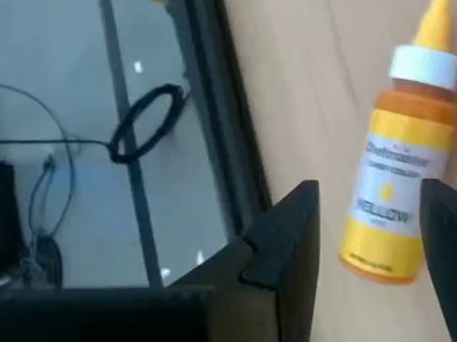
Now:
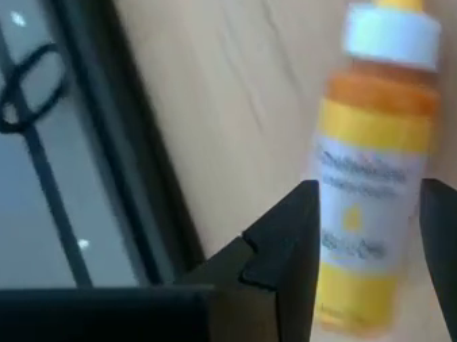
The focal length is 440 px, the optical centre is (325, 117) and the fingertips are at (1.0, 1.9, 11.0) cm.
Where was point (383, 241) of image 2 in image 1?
[409, 209]
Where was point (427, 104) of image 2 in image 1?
[449, 114]
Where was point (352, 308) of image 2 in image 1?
[382, 260]
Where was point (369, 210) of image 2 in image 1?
[400, 186]
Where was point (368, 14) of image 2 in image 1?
[407, 50]
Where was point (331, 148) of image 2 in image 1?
[375, 140]
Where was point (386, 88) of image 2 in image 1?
[417, 101]
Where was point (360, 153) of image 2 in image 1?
[395, 145]
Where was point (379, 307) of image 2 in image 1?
[405, 260]
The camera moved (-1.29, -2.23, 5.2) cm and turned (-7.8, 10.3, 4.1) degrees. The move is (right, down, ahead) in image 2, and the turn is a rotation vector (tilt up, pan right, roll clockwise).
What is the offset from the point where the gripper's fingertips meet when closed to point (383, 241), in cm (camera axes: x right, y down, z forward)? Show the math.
Same point in image 1: (409, 209)
Lens distortion: small
With the camera's turn undone = (409, 209) rotated by (7.8, -10.3, -4.1) degrees = (332, 143)
Disparity in y = 143 - 241 = -98 px
Pixels from centre = 143 - 117 = 26 px
Depth = (focal length * move down - pixels from centre * move ahead) / disparity = (440 * (-2.23) - 26 * 5.2) / (-98) = (-981.2 - 135.2) / (-98) = -1116.4 / (-98) = 11.4 cm
Right of the camera = (x - centre x) * depth / focal length = (383 - 325) * 11.4 / 440 = 1.5 cm
Down from the camera = (y - centre y) * depth / focal length = (241 - 117) * 11.4 / 440 = 3.2 cm
Offset = (right, down, depth) - fingertips = (1.5, 3.2, 11.4) - (1.0, 1.9, 11.0) = (0.5, 1.3, 0.4) cm
Would the fingertips close on that exact spot? maybe
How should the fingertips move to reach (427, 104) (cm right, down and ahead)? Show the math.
Same point in image 1: (449, 114)
Lens distortion: small
With the camera's turn undone = (449, 114) rotated by (7.8, -10.3, -4.1) degrees = (365, 49)
Disparity in x = 365 - 427 = -62 px
Pixels from centre = 365 - 325 = 40 px
Depth = (focal length * move right - pixels from centre * move ahead) / disparity = (440 * (-1.29) - 40 * 5.2) / (-62) = (-567.6 - 208) / (-62) = -775.6 / (-62) = 12.5 cm
Right of the camera = (x - centre x) * depth / focal length = (427 - 325) * 12.5 / 440 = 2.9 cm
Down from the camera = (y - centre y) * depth / focal length = (104 - 117) * 12.5 / 440 = -0.4 cm
Offset = (right, down, depth) - fingertips = (2.9, -0.4, 12.5) - (1.0, 1.9, 11.0) = (1.9, -2.3, 1.5) cm
Would the fingertips close on that exact spot? no
